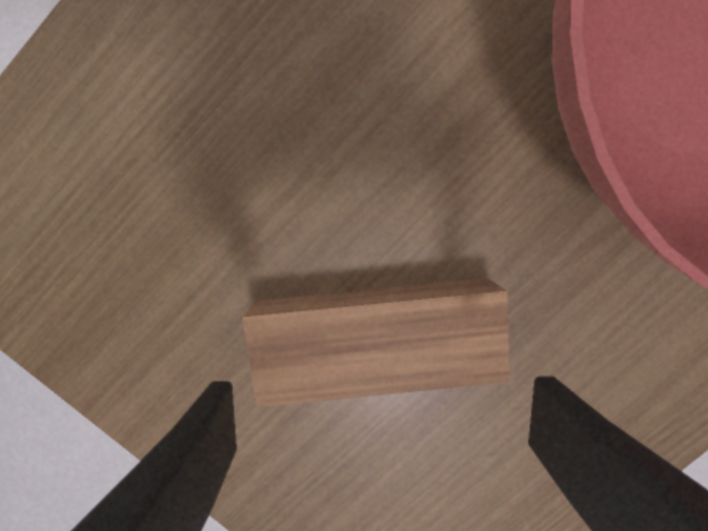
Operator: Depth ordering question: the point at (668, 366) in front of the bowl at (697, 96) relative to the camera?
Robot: Nope.
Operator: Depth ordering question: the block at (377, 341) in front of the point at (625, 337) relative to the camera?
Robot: Yep.
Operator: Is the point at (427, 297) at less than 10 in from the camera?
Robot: Yep.
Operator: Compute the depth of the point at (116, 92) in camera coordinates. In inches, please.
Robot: 6.4 in.
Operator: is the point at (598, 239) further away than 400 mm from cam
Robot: Nope.
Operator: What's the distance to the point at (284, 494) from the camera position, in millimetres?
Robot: 200 mm.
